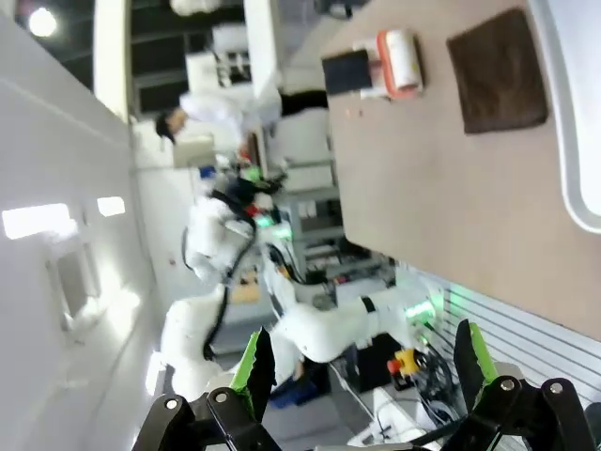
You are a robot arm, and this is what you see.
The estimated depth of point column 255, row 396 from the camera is 10.6 cm.
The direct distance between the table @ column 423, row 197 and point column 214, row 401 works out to 61.3 cm.
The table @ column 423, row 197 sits 62.8 cm from the camera.
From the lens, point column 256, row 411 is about 10.4 cm away.
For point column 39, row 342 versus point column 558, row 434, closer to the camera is point column 558, row 434.
